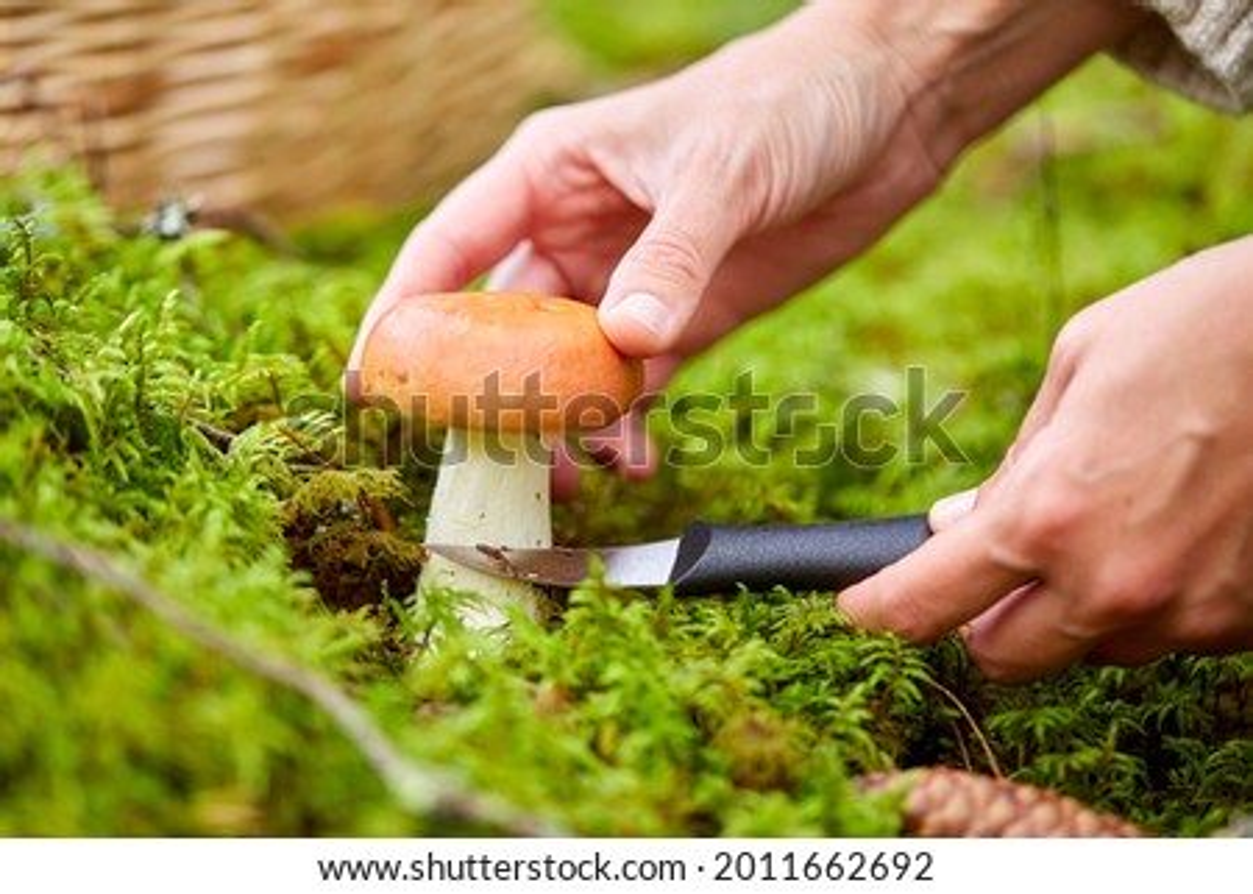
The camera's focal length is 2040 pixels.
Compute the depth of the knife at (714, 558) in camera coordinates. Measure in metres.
0.510 metres
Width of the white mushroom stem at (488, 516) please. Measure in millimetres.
31 millimetres
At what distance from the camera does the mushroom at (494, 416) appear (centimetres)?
49.8 centimetres
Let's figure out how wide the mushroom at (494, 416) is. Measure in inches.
2.5 inches
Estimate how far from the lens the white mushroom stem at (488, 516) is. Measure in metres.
0.524 metres
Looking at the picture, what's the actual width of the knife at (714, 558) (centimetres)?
1.7 centimetres
